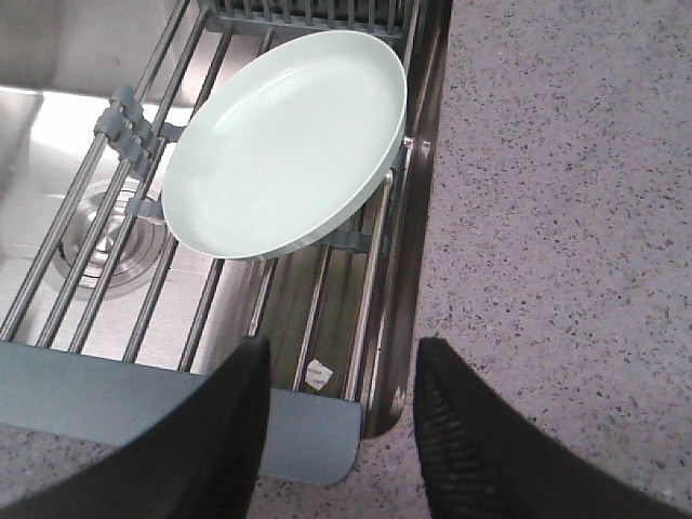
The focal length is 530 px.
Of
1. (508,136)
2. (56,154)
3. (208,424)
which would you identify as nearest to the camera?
(208,424)

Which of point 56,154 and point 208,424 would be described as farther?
point 56,154

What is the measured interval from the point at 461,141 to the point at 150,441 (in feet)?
0.967

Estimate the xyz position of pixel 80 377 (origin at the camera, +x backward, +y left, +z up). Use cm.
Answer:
(-27.3, 13.4, -6.9)

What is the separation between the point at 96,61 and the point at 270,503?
0.518m

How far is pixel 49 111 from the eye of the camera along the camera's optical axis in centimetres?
60.6

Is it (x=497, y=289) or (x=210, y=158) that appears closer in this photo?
(x=497, y=289)

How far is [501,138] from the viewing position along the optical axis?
0.333 meters

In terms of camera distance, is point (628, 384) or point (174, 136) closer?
point (628, 384)

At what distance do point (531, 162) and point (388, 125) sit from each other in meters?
0.088

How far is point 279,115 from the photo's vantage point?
1.310 feet

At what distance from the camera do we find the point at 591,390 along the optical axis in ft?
0.838

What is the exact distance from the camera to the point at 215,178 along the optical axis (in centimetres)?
38.8

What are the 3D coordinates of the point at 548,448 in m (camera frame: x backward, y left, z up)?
(-0.079, -0.029, -0.030)

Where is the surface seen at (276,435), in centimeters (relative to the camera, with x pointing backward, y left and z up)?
(-23.5, 3.1, -8.5)

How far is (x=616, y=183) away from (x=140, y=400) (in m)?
0.282

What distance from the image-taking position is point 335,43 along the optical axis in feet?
1.240

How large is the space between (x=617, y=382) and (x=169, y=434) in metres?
0.240

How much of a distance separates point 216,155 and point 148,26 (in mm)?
215

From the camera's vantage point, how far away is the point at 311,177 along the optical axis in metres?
0.360

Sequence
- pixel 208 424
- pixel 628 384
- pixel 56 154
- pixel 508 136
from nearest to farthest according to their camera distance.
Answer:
pixel 208 424 → pixel 628 384 → pixel 508 136 → pixel 56 154

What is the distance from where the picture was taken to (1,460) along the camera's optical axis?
27.8 cm

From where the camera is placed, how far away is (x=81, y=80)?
0.604 metres
